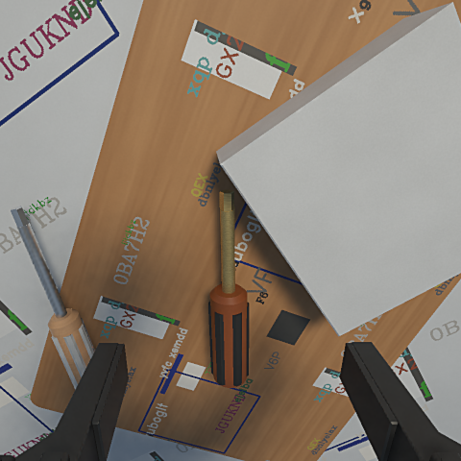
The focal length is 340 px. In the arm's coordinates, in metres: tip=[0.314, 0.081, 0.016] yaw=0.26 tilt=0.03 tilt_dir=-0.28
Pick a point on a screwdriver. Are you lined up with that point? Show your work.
Screwdriver: at (229, 308)
Spot straight below the gripper: (219, 257)
Error right in the picture ≈ 0.004 m
Error up in the picture ≈ -0.021 m
Picture right, in the arm's axes = (cos(yaw), sin(yaw)) = (cos(0.26), sin(0.26)) = (0.966, 0.257)
Picture up, in the arm's axes = (-sin(yaw), cos(yaw)) = (-0.257, 0.966)
Move = error right × picture right + error up × picture up = 0.004 × (0.966, 0.257) + (-0.021) × (-0.257, 0.966) = (0.009, -0.019) m
Target = tip + move = (0.314, 0.081) + (0.009, -0.019) = (0.323, 0.062) m
Length of the move = √(0.009² + (-0.019)²) = 0.021 m
Lined up (within 0.02 m)? 0.021 ≥ 0.02, so no
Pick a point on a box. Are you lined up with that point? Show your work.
Box: at (380, 172)
Spot straight below the gripper: (219, 257)
Error right in the picture ≈ 0.070 m
Error up in the picture ≈ 0.060 m
Picture right, in the arm's axes = (cos(yaw), sin(yaw)) = (cos(0.26), sin(0.26)) = (0.966, 0.257)
Picture up, in the arm's axes = (-sin(yaw), cos(yaw)) = (-0.257, 0.966)
Move = error right × picture right + error up × picture up = 0.070 × (0.966, 0.257) + 0.060 × (-0.257, 0.966) = (0.052, 0.076) m
Target = tip + move = (0.314, 0.081) + (0.052, 0.076) = (0.366, 0.157) m
Length of the move = √(0.052² + 0.076²) = 0.092 m
Lined up (within 0.02 m)? 0.092 ≥ 0.02, so no
